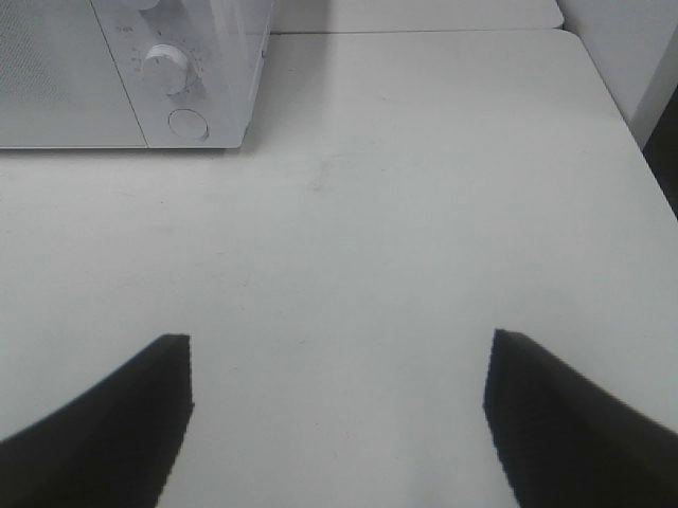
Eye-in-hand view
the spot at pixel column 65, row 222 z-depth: 48.7 centimeters
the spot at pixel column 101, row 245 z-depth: 46.9 centimeters
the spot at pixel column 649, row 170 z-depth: 51.7 centimeters
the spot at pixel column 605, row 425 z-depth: 7.9 centimeters
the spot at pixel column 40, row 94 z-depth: 48.3 centimeters
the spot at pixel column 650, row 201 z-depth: 49.1 centimeters
